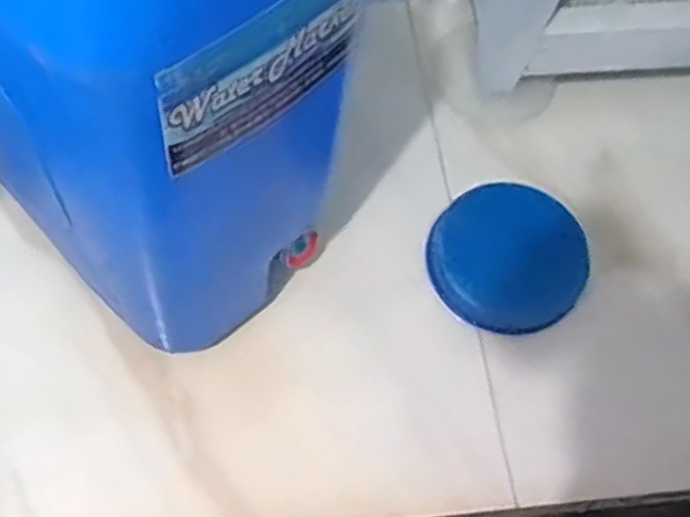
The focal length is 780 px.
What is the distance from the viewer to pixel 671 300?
0.668 meters

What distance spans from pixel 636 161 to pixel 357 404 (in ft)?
1.034

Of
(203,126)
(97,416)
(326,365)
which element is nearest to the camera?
(203,126)

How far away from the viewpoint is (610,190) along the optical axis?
686 millimetres

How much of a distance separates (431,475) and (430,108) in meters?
0.316

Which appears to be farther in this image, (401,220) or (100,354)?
(401,220)

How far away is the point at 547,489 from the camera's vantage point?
57.5cm

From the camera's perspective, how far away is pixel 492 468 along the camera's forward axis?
574 millimetres

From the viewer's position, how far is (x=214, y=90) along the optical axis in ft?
1.013

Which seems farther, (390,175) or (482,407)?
(390,175)

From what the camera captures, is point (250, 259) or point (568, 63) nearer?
point (250, 259)

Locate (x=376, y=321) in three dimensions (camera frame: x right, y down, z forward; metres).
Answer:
(0.025, 0.053, 0.647)

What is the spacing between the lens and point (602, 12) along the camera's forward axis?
66.6cm

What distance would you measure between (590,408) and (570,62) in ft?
0.951

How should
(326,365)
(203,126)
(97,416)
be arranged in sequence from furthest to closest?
1. (326,365)
2. (97,416)
3. (203,126)

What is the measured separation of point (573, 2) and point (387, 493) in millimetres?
415

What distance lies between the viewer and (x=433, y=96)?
70.2 centimetres

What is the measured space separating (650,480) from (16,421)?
49.0 cm

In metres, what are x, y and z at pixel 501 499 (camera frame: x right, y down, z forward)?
(0.111, 0.173, 0.559)

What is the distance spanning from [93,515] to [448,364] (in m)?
0.295

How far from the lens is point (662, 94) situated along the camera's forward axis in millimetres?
711

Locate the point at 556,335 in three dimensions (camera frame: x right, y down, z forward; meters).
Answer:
(0.170, 0.064, 0.651)

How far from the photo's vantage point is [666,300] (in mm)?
667
